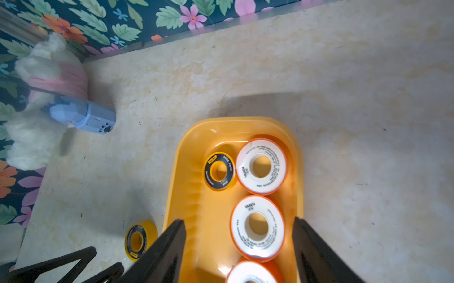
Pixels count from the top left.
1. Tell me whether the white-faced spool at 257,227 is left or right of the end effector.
right
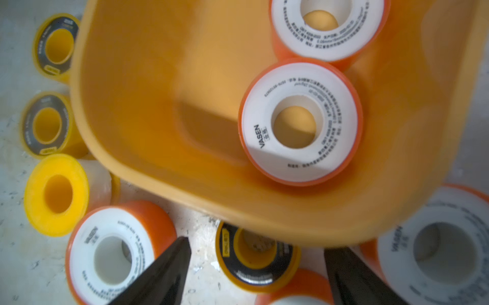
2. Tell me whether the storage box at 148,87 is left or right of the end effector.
left
